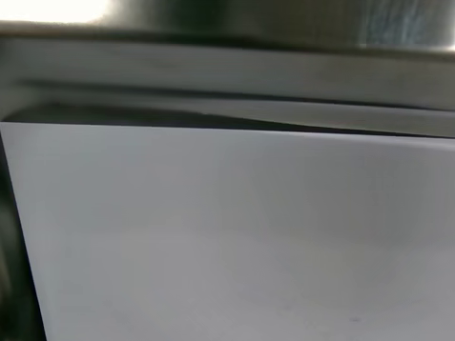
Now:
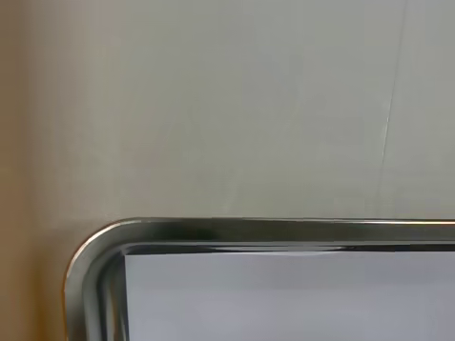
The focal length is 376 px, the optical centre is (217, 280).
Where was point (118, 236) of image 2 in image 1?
out of view
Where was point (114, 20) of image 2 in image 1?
out of view
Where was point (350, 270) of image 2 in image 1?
out of view
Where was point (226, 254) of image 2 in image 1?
[297, 141]
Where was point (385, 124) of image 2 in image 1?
out of view
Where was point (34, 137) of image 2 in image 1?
out of view
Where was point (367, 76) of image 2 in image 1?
out of view
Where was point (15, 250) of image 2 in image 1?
out of view
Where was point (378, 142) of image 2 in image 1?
out of view
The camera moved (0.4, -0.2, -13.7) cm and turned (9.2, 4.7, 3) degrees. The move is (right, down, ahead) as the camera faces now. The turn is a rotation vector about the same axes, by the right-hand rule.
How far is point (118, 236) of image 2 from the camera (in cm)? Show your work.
Same point in image 1: out of view, so can't triangulate
Depth ≈ 18.2 cm
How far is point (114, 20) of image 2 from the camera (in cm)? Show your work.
Same point in image 1: out of view, so can't triangulate
Depth ≈ 18.3 cm
